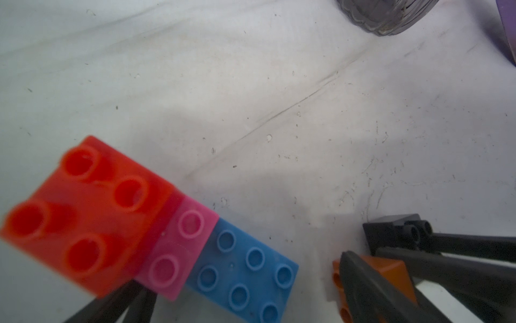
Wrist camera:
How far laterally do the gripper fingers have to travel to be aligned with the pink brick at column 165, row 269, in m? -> left: 0.031 m
